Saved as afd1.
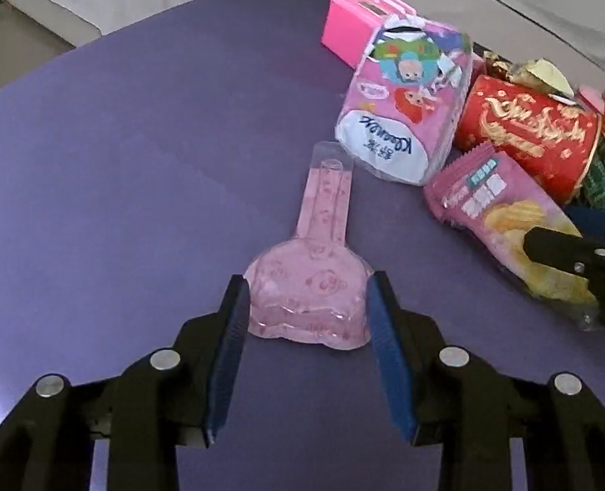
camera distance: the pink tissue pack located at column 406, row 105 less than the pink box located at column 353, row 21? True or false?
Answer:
True.
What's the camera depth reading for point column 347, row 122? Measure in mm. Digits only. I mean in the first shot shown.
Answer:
196
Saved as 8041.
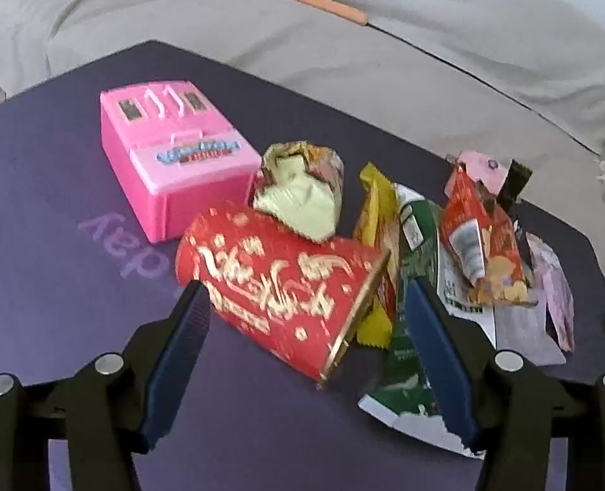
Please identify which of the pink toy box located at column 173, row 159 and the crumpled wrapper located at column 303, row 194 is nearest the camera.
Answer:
crumpled wrapper
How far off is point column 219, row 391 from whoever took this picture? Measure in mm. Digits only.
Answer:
171
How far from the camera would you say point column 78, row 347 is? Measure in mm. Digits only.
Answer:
160
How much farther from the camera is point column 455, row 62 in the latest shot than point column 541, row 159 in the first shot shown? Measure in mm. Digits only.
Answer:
591
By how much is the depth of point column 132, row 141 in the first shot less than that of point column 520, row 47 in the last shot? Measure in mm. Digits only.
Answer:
534
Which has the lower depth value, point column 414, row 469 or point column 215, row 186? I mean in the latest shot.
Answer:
point column 414, row 469
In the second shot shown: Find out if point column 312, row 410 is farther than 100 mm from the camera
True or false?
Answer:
True.
